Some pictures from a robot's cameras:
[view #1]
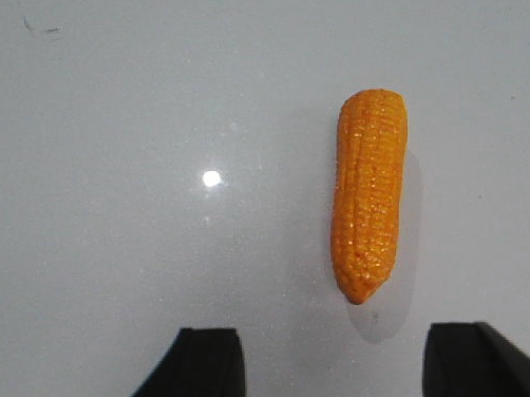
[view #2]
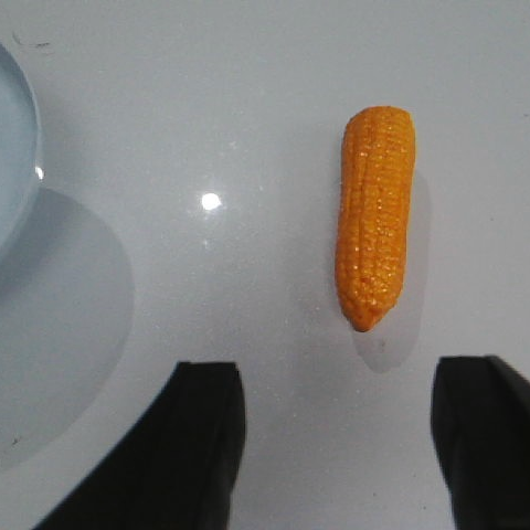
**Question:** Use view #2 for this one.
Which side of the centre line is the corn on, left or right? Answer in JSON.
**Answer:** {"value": "right"}

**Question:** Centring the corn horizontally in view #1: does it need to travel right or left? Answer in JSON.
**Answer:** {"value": "left"}

